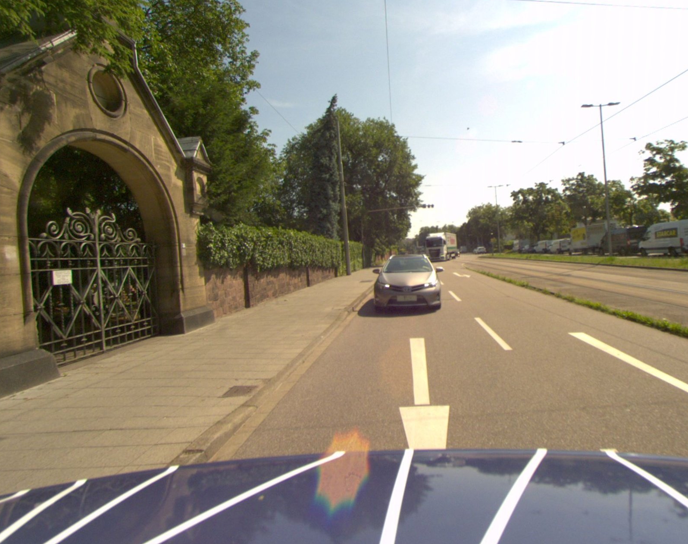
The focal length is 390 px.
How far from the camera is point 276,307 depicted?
12935 millimetres

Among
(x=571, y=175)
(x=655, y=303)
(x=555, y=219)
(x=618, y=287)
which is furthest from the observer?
(x=555, y=219)

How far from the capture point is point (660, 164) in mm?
28888

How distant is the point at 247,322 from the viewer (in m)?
10.4

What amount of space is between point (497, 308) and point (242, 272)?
7308 millimetres

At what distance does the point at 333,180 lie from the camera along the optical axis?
106ft

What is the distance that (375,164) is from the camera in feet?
133

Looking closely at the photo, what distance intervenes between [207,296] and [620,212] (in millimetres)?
43444

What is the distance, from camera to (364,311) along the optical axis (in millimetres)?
11376

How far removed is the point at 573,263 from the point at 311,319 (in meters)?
22.4

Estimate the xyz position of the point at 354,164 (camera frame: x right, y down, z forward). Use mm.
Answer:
(1452, -11591, 42221)

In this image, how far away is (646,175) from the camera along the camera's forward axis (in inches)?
1142

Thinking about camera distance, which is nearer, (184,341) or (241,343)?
(241,343)

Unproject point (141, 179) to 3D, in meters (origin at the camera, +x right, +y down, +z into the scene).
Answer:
(-3.57, -1.69, 7.77)

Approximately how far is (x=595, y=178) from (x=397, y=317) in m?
46.0

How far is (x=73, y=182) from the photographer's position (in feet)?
30.0

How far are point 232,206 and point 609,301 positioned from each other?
34.5ft

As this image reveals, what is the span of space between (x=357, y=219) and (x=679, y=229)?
26.4 m

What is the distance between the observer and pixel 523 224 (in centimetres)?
6663

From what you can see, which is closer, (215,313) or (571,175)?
(215,313)

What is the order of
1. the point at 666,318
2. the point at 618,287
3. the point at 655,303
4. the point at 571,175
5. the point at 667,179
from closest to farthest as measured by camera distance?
the point at 666,318 → the point at 655,303 → the point at 618,287 → the point at 667,179 → the point at 571,175

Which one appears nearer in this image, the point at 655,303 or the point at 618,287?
the point at 655,303

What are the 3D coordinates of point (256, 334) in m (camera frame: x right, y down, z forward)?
(-1.75, 1.29, 8.76)
